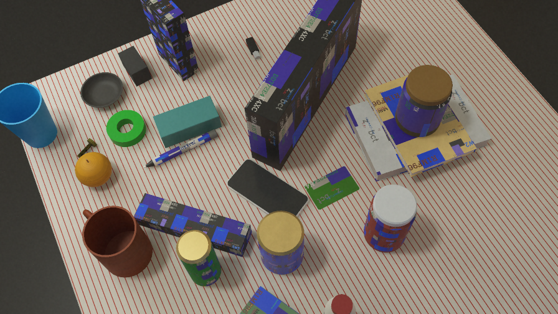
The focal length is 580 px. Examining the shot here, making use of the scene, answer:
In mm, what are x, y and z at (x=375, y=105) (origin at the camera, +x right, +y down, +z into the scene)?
(179, -96, 1073)

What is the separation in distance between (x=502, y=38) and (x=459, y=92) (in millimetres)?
1067

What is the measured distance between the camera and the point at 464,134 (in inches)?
40.89

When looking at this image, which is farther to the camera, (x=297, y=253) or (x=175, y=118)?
(x=175, y=118)

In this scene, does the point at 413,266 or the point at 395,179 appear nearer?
the point at 413,266

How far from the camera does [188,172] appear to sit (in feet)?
3.500

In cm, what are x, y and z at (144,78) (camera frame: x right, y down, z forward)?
(-26.9, -15.8, 115.4)

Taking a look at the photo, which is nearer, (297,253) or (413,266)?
(297,253)

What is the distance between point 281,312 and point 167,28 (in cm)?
52.7

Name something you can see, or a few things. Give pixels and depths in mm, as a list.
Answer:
- box (301, 80): 947 mm
- marker (182, 149): 1073 mm
- phone (266, 189): 1037 mm
- can (281, 242): 883 mm

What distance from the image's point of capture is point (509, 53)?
1992 millimetres

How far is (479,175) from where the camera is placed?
1046 mm

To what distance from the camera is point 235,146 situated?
109.0cm

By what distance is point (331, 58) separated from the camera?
1045mm

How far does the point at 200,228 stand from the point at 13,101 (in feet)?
1.411

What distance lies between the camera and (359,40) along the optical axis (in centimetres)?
119.8

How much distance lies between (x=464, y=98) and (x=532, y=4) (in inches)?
48.61

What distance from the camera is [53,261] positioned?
1693 millimetres
